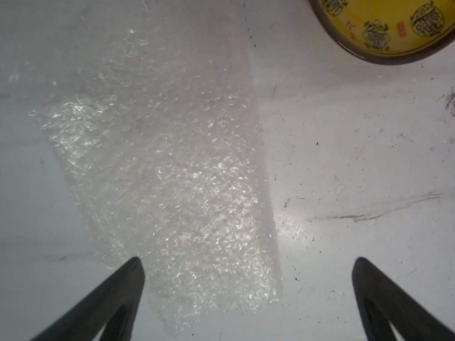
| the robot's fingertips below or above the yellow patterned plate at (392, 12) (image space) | below |
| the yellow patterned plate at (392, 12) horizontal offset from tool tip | right by 3.9 in |
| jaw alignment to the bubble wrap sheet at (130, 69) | left by 3.5 in; up by 2.7 in |
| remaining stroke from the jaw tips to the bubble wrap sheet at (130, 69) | 3.9 in |
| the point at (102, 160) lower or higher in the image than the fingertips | higher |
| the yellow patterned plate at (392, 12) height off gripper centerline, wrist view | up by 4.0 in |
